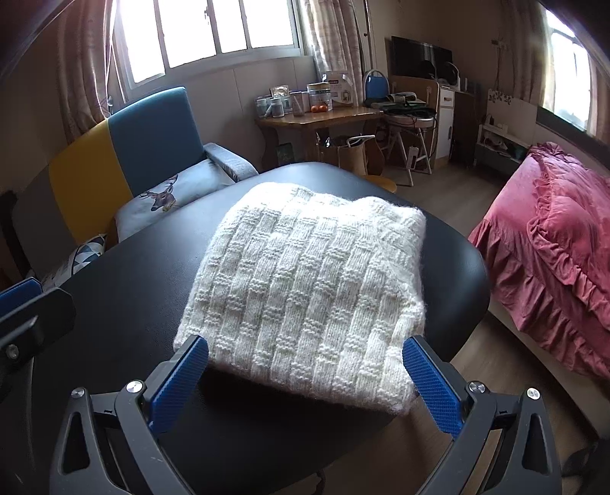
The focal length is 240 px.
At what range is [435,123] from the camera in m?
1.235

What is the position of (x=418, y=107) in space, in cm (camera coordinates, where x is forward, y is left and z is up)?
(114.7, -73.6, 102.1)

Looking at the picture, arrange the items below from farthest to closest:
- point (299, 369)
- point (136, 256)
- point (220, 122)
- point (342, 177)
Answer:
point (220, 122) > point (342, 177) > point (136, 256) > point (299, 369)

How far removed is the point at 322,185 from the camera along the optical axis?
49.7cm

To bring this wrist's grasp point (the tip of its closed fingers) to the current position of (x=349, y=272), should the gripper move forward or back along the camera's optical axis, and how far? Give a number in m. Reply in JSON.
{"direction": "forward", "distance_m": 0.085}

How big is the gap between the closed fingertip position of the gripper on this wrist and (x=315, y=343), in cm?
7.6

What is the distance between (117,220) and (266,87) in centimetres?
111.2

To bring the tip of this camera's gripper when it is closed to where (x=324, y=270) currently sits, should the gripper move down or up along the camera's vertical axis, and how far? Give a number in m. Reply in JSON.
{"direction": "up", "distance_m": 0.031}

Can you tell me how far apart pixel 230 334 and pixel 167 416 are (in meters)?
0.142

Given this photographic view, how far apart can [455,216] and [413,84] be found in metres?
1.092

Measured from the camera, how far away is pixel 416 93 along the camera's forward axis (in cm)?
126.6

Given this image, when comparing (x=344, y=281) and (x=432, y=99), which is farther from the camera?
(x=432, y=99)

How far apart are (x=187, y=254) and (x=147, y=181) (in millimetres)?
771

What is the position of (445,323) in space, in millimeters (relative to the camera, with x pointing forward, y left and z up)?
(251, -177, -74)

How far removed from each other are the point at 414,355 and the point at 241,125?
4.791ft

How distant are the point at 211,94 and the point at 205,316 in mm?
1346

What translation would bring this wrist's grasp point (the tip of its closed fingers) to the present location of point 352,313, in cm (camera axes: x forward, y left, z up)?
(7.6, -4.1, -0.7)

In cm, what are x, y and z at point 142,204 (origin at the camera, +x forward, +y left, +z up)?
(73.7, 64.0, 23.6)

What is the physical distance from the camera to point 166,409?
65 millimetres

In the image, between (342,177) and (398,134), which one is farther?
(398,134)

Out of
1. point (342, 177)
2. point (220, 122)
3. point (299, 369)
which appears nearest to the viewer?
point (299, 369)

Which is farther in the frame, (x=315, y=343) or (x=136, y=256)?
(x=136, y=256)

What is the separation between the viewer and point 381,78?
1.229m

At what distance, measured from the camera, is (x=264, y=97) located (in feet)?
3.625

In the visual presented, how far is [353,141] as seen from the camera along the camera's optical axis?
1075 mm

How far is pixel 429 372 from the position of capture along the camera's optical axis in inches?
3.33

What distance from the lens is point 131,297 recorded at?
0.326 m
